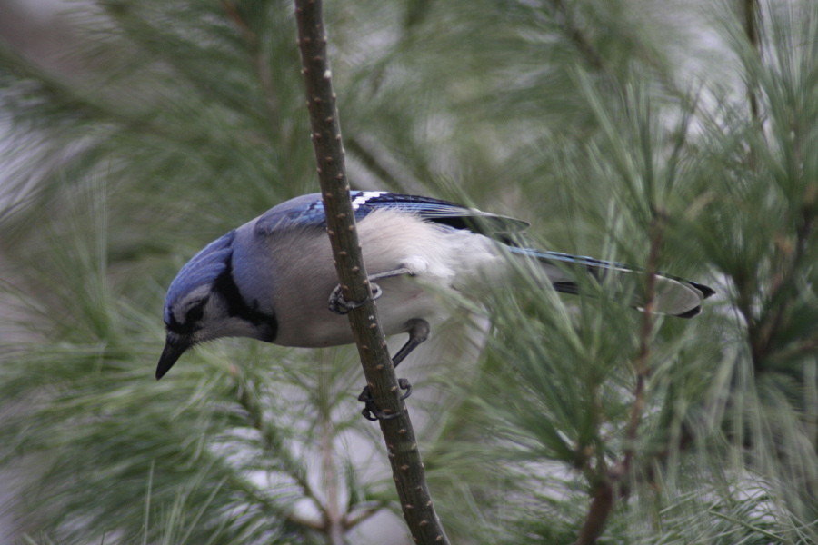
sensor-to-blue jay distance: 534 mm
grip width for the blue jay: 83 mm
